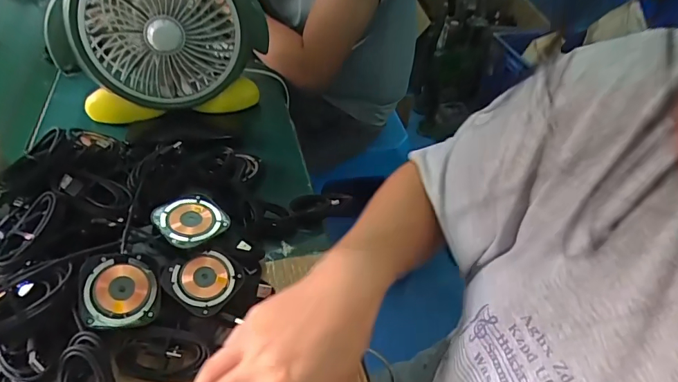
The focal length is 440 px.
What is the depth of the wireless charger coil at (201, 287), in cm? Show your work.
Edges: (165, 269), (217, 313)
True size ≈ 6.1 cm
Size in the image = √((217 − 165)² + (313 − 269)²) = 68 px
Depth = focal length × true size ÷ size in the image = 440 × 6.1 ÷ 68 = 39.5 cm
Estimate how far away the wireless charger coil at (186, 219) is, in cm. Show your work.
Edges: (161, 234), (218, 206)
True size ≈ 6.0 cm
Size in the image = √((218 − 161)² + (234 − 206)²) = 64 px
Depth = focal length × true size ÷ size in the image = 440 × 6.0 ÷ 64 = 41.2 cm
